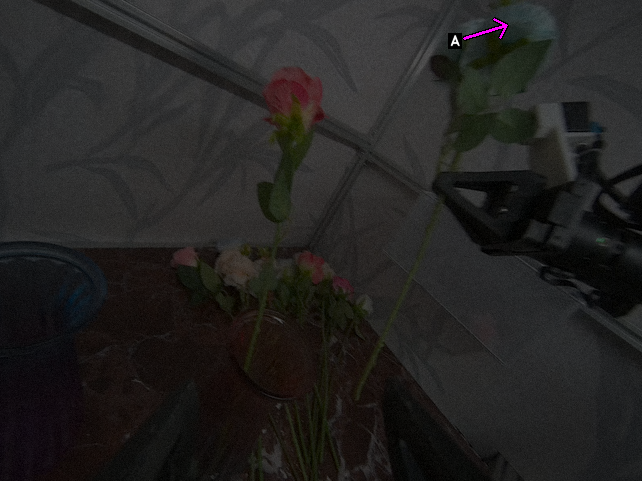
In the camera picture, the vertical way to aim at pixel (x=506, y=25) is up.
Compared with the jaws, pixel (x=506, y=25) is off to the right.
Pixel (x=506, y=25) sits 25.6 cm from the camera.
